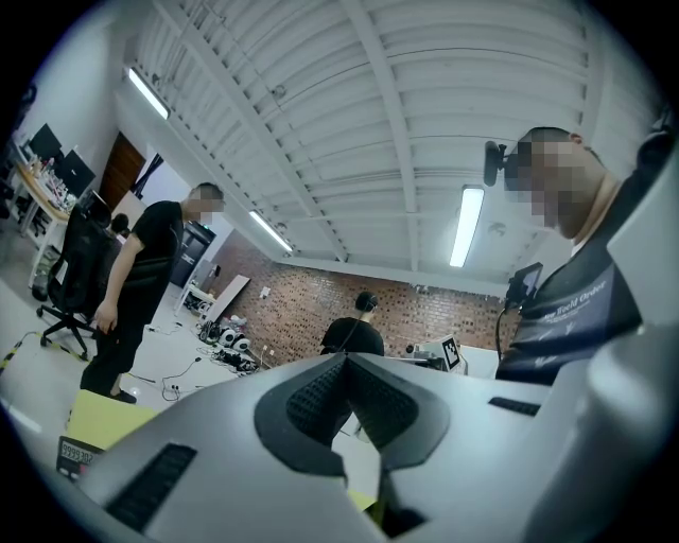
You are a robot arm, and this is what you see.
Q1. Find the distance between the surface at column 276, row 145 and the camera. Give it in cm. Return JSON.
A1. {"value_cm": 162.0}

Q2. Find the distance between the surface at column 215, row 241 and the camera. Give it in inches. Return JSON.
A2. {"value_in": 258.2}

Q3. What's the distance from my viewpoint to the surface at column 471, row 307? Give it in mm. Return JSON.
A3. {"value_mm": 2065}

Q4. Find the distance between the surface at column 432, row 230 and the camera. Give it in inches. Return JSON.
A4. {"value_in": 80.6}

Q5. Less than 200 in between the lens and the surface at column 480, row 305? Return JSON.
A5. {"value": true}

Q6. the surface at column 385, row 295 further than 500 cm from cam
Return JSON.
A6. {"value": false}

